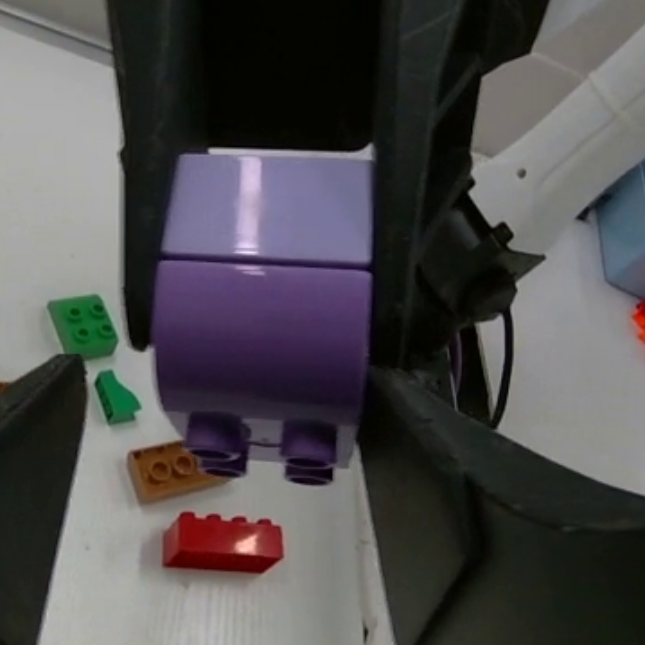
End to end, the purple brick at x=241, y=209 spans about 0.031 meters.
